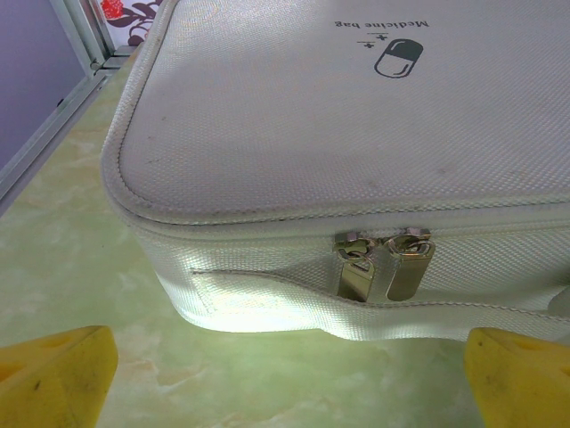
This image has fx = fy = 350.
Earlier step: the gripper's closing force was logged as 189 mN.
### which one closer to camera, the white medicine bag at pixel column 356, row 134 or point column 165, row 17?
The white medicine bag at pixel column 356, row 134

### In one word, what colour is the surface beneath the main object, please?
Green

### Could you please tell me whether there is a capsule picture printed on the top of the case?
Yes, there is.

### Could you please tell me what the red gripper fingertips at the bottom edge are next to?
The gripper fingertips are actually yellow, and they are next to the bag.

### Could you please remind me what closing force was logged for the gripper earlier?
The logged closing force was 189 mN.

